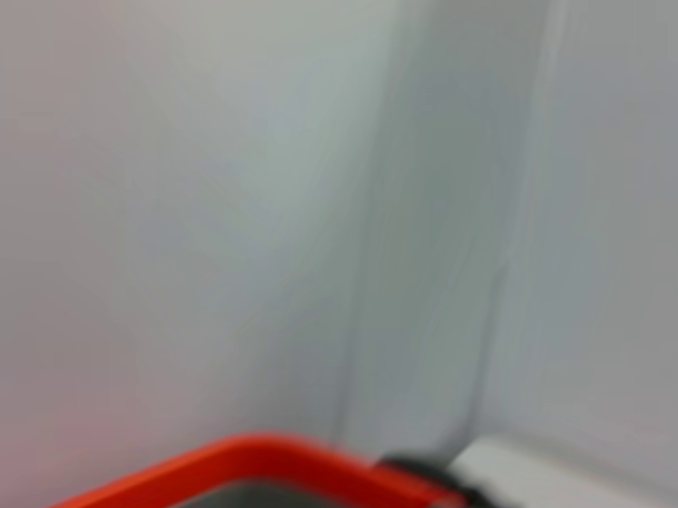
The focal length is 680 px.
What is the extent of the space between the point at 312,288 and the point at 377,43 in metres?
0.184

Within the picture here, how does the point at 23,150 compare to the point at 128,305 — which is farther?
the point at 128,305

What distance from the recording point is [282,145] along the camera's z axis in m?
0.430

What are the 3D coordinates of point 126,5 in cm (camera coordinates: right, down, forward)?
(-9.7, -11.3, 31.1)

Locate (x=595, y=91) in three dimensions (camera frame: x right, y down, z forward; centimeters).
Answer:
(29.3, -18.6, 78.6)

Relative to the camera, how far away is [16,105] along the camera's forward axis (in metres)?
0.279

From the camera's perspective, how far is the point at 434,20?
556mm

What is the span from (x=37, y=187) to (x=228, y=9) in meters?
0.142

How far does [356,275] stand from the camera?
0.549 metres

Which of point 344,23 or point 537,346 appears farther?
point 537,346

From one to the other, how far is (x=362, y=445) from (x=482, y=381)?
31.5 centimetres

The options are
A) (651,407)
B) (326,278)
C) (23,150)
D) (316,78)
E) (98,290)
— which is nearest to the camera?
(23,150)

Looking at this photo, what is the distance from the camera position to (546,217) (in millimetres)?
832

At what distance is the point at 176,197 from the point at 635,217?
58.9 cm

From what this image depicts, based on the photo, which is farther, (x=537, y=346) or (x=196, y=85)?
(x=537, y=346)

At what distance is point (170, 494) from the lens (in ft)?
1.193

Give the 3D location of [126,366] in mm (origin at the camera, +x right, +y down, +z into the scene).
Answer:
(-114, 60, 363)

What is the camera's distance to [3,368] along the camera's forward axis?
0.996 feet

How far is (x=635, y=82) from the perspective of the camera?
0.761 metres

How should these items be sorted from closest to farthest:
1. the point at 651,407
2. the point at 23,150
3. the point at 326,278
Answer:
1. the point at 23,150
2. the point at 326,278
3. the point at 651,407

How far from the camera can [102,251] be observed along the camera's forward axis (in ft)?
1.092

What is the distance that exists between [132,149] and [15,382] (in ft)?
0.400

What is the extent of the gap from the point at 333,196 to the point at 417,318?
0.740 feet
